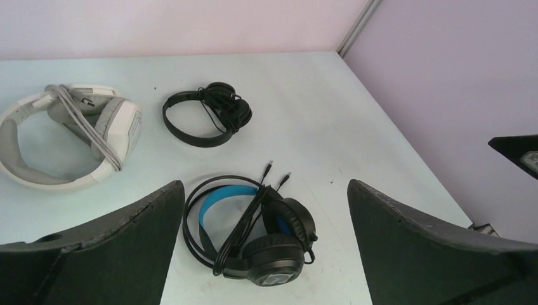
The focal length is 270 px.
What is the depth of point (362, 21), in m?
0.923
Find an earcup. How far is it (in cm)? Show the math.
Location: (275, 241)
Endpoints: (244, 248), (297, 240)
Size in the image = √((297 − 244)² + (248 − 240)²) = 54 px
Real size ≈ 8.4 cm
Depth = focal length × real size / size in the image = 270 × 8.4 / 54 = 42.0 cm
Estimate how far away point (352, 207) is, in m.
0.140
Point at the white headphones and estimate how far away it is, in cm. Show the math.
Location: (99, 115)
Endpoints: (70, 86), (70, 189)
Size in the image = 189 − 86 = 103 px
Real size ≈ 16.2 cm
Depth = focal length × real size / size in the image = 270 × 16.2 / 103 = 42.5 cm
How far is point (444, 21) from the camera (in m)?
0.742
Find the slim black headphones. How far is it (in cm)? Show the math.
Location: (217, 96)
Endpoints: (167, 128), (248, 104)
Size in the image = √((248 − 167)² + (128 − 104)²) = 84 px
Real size ≈ 17.6 cm
Depth = focal length × real size / size in the image = 270 × 17.6 / 84 = 56.6 cm
